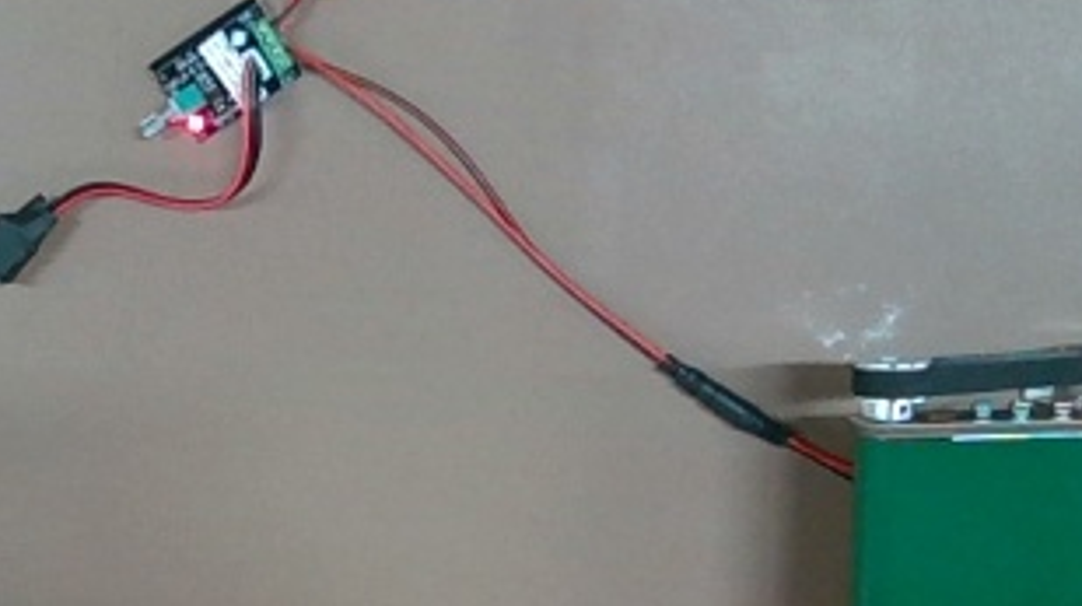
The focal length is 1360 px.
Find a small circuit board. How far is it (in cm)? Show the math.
Pixel: (204, 75)
Edges: (142, 123), (278, 36)
Apparent size = √((278 - 142)² + (123 - 36)²) = 161 px
Real size ≈ 6.3 cm
Distance from the camera = focal length × real size / apparent size = 1360 × 6.3 / 161 = 53.2 cm
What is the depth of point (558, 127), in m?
0.531
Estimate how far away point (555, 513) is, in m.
0.563
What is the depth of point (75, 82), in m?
0.532
